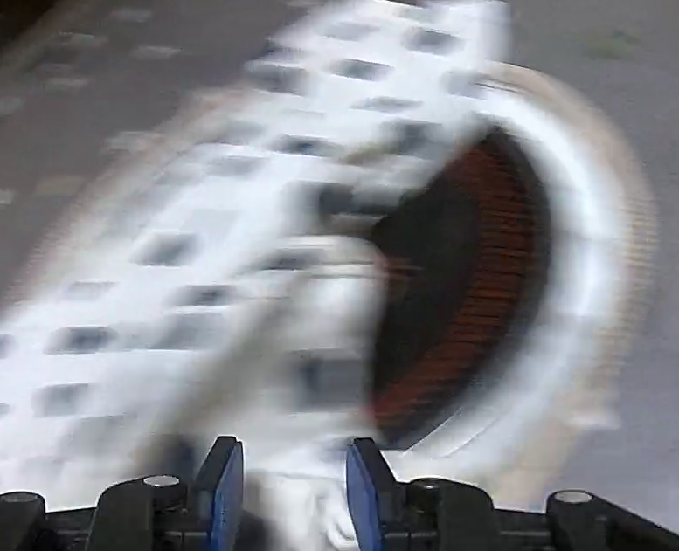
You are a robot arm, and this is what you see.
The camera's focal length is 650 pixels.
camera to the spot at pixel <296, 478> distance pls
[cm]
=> 21.5 centimeters.
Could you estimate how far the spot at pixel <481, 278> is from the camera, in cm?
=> 24.6 centimeters.
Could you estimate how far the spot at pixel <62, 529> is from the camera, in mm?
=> 83 millimeters.
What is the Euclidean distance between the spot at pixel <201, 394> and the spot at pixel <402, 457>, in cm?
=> 8.6 centimeters.
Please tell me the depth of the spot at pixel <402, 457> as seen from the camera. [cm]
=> 20.8 centimeters.
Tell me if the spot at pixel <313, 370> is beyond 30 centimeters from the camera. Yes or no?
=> No.
